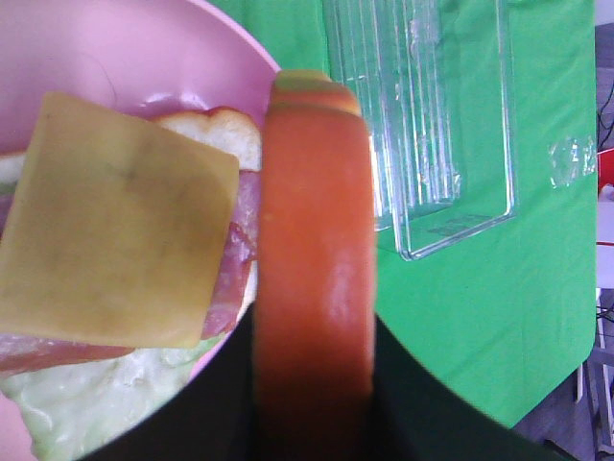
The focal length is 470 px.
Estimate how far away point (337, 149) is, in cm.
7.7
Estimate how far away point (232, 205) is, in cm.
20.8
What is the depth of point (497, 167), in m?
0.358
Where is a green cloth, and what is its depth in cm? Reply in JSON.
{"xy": [493, 311], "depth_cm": 43.5}
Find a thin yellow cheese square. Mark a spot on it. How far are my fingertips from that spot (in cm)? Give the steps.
Where the fingertips would meet: pixel (304, 333), depth ~ 12.1 cm
Thin yellow cheese square: pixel (111, 247), depth ~ 16.7 cm
Forward = object depth - fingertip depth = 16.7 - 12.1 = 4.6 cm
Right of the fingertips ~ -6.8 cm
Down from the fingertips ~ -1.8 cm
Total distance = sqrt(forward**2 + right**2 + down**2) = sqrt(4.6**2 + (-6.8)**2 + (-1.8)**2) = 8.4 cm
